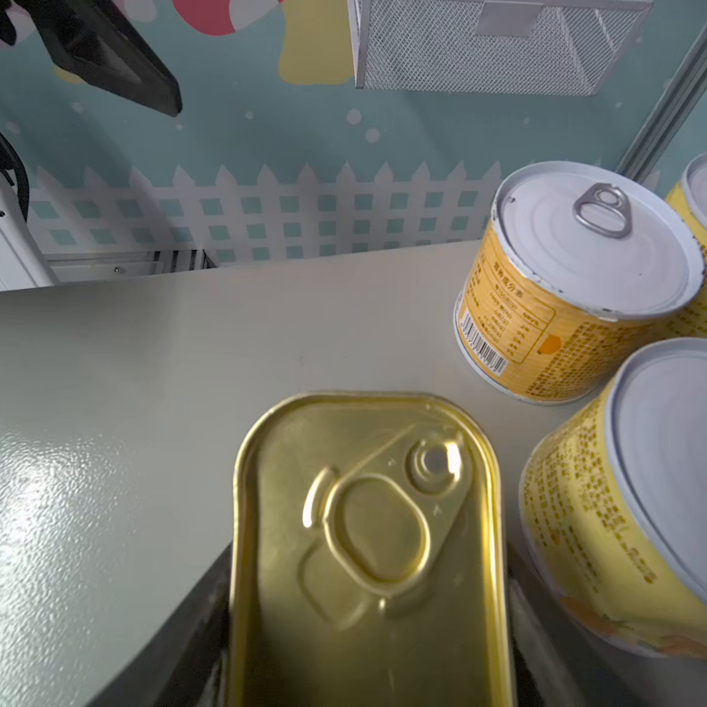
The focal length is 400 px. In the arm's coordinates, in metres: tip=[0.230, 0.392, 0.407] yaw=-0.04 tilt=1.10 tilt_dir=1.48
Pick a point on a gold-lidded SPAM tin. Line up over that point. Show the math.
Gold-lidded SPAM tin: at (369, 612)
Where the gripper would land: (364, 563)
Gap right in the image: about -0.001 m
Gap up in the image: about -0.010 m
Image right, in the arm's axes = (cos(yaw), sin(yaw)) = (cos(-0.04), sin(-0.04)) = (0.999, -0.040)
Image up, in the arm's axes = (-sin(yaw), cos(yaw)) = (0.040, 0.999)
Move = gap right * image right + gap up * image up = -0.001 * (0.999, -0.040) + (-0.010) * (0.040, 0.999) = (-0.001, -0.010) m
Target = tip + move = (0.230, 0.392) + (-0.001, -0.010) = (0.229, 0.382) m
Distance to move = sqrt((-0.001)^2 + (-0.010)^2) = 0.010 m
Already lined up (within 0.02 m)? 0.010 < 0.02, so yes
